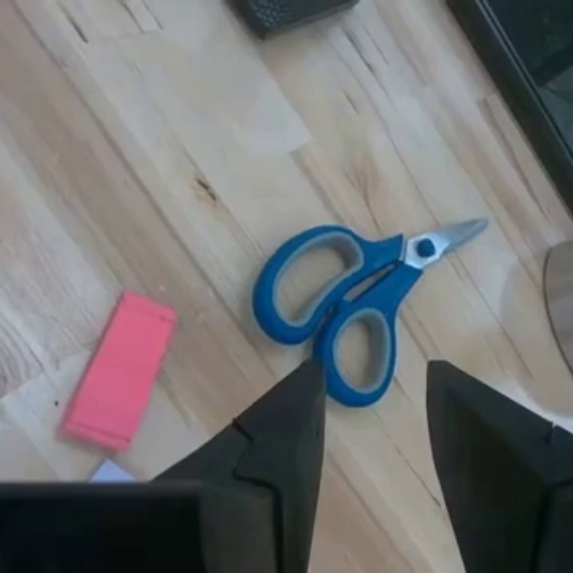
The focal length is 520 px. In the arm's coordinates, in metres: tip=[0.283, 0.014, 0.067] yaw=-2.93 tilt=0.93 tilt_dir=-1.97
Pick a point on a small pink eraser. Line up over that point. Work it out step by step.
Small pink eraser: pixel (105, 411)
Spot straight below the gripper: (198, 416)
Offset right in the picture ~ -0.031 m
Offset up in the picture ~ -0.002 m
Picture right, in the arm's axes = (cos(yaw), sin(yaw)) = (cos(-2.93), sin(-2.93)) = (-0.978, -0.210)
Picture up, in the arm's axes = (-sin(yaw), cos(yaw)) = (0.210, -0.978)
Move = offset right * picture right + offset up * picture up = -0.031 * (-0.978, -0.210) + (-0.002) * (0.210, -0.978) = (0.030, 0.008) m
New position = tip + move = (0.283, 0.014) + (0.030, 0.008) = (0.313, 0.022) m
Length of the move = sqrt(0.030**2 + 0.008**2) = 0.031 m
Lined up to begin with (within 0.02 m)? 0.031 >= 0.02, so no
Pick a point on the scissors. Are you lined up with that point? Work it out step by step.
Scissors: pixel (401, 255)
Spot straight below the gripper: (198, 416)
Offset right in the picture ~ 0.098 m
Offset up in the picture ~ 0.085 m
Picture right, in the arm's axes = (cos(yaw), sin(yaw)) = (cos(-2.93), sin(-2.93)) = (-0.978, -0.210)
Picture up, in the arm's axes = (-sin(yaw), cos(yaw)) = (0.210, -0.978)
Move = offset right * picture right + offset up * picture up = 0.098 * (-0.978, -0.210) + 0.085 * (0.210, -0.978) = (-0.078, -0.104) m
New position = tip + move = (0.283, 0.014) + (-0.078, -0.104) = (0.205, -0.090) m
Length of the move = sqrt((-0.078)**2 + (-0.104)**2) = 0.130 m
Lined up (within 0.02 m)? 0.130 >= 0.02, so no
